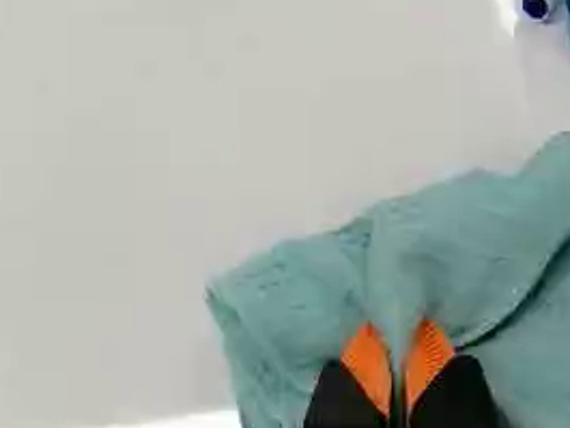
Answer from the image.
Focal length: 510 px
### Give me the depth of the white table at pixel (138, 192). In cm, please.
27.6 centimetres

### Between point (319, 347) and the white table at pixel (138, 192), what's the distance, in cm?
13.1 centimetres

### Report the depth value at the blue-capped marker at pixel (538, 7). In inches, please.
11.2 inches

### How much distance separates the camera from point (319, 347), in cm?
19.5 centimetres

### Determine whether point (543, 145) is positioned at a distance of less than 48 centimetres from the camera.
Yes

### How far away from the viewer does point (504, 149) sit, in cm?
25.1 centimetres

